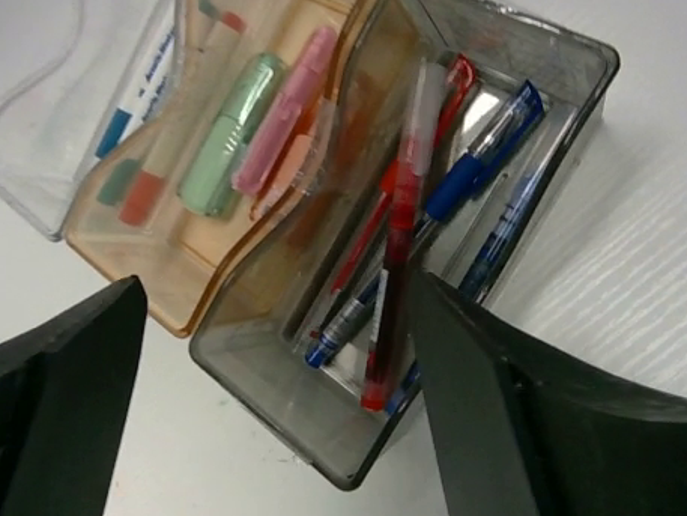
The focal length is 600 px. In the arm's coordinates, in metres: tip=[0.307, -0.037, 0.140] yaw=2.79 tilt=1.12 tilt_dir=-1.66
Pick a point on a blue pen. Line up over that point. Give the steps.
Blue pen: pixel (523, 110)
Going straight down, the gripper lands at: (418, 300)
Gap right in the picture: about 0.050 m
Gap up in the picture: about 0.073 m
Picture right, in the arm's axes = (cos(yaw), sin(yaw)) = (cos(2.79), sin(2.79)) = (-0.939, 0.344)
Picture up, in the arm's axes = (-sin(yaw), cos(yaw)) = (-0.344, -0.939)
Move = gap right * picture right + gap up * picture up = 0.050 * (-0.939, 0.344) + 0.073 * (-0.344, -0.939) = (-0.072, -0.051) m
Goal = tip + move = (0.307, -0.037) + (-0.072, -0.051) = (0.235, -0.088) m
Distance to move = sqrt((-0.072)^2 + (-0.051)^2) = 0.088 m
Lined up to begin with (within 0.02 m)? 0.088 >= 0.02, so no
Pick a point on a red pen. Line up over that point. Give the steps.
Red pen: pixel (463, 75)
Going straight down, the gripper lands at: (418, 300)
Gap right in the picture: about 0.027 m
Gap up in the picture: about 0.093 m
Picture right, in the arm's axes = (cos(yaw), sin(yaw)) = (cos(2.79), sin(2.79)) = (-0.939, 0.344)
Picture up, in the arm's axes = (-sin(yaw), cos(yaw)) = (-0.344, -0.939)
Move = gap right * picture right + gap up * picture up = 0.027 * (-0.939, 0.344) + 0.093 * (-0.344, -0.939) = (-0.057, -0.078) m
Goal = tip + move = (0.307, -0.037) + (-0.057, -0.078) = (0.250, -0.115) m
Distance to move = sqrt((-0.057)^2 + (-0.078)^2) = 0.097 m
Lined up to begin with (within 0.02 m)? 0.097 >= 0.02, so no
